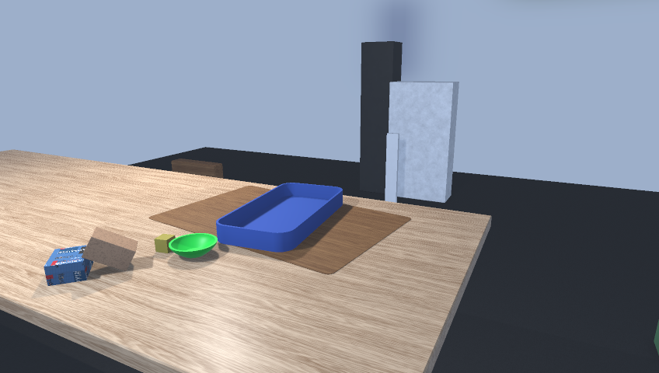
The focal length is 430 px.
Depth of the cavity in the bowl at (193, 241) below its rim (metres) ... 0.021 m
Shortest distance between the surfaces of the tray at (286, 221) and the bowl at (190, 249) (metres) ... 0.016 m
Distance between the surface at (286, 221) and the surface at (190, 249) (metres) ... 0.222 m
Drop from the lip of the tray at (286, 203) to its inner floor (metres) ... 0.034 m
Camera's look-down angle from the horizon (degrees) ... 16 deg
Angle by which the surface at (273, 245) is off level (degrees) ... 90 deg
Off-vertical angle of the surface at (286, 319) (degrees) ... 90 deg
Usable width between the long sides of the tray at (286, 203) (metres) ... 0.162 m
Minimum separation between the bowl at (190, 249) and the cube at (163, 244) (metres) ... 0.005 m
